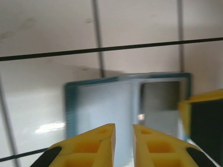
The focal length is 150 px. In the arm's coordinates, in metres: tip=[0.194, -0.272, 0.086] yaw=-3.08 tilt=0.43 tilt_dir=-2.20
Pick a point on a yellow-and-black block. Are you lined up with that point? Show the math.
Yellow-and-black block: at (214, 121)
Spot straight below the gripper: (104, 98)
Error right in the picture ≈ 0.080 m
Error up in the picture ≈ -0.008 m
Picture right, in the arm's axes = (cos(yaw), sin(yaw)) = (cos(-3.08), sin(-3.08)) = (-0.998, -0.062)
Picture up, in the arm's axes = (-sin(yaw), cos(yaw)) = (0.062, -0.998)
Move = error right * picture right + error up * picture up = 0.080 * (-0.998, -0.062) + (-0.008) * (0.062, -0.998) = (-0.080, 0.003) m
Goal = tip + move = (0.194, -0.272) + (-0.080, 0.003) = (0.114, -0.269) m
Distance to move = sqrt((-0.080)^2 + 0.003^2) = 0.080 m
Lined up (within 0.02 m)? 0.080 >= 0.02, so no
